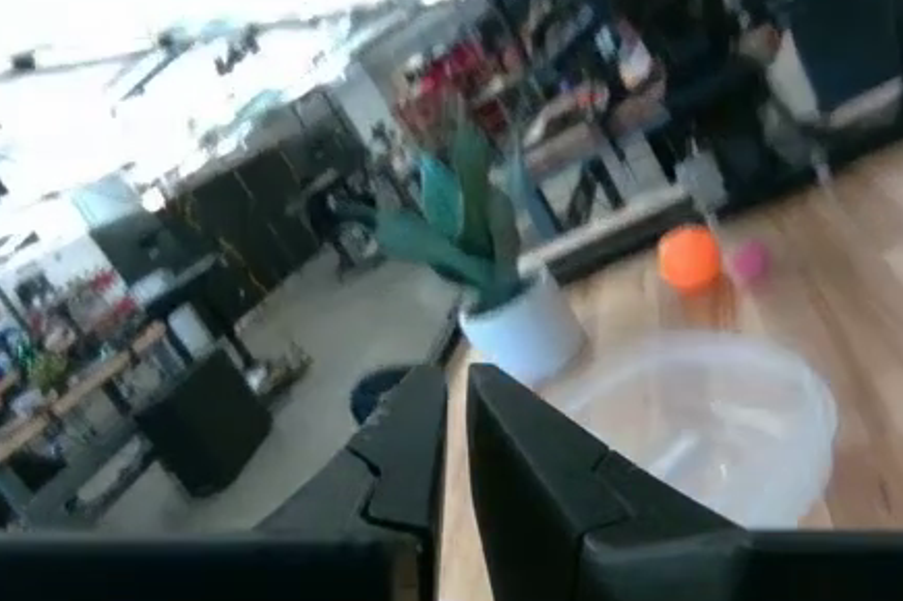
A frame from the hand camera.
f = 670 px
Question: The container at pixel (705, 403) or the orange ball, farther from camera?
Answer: The orange ball

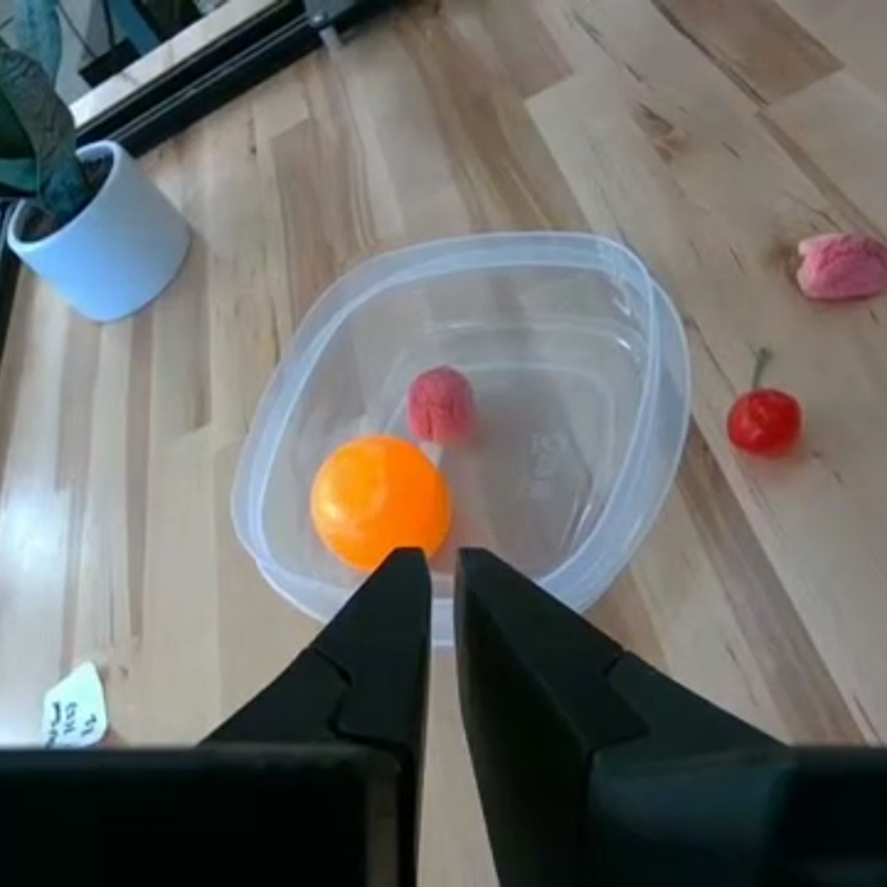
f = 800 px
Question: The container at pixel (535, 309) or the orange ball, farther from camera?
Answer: The container

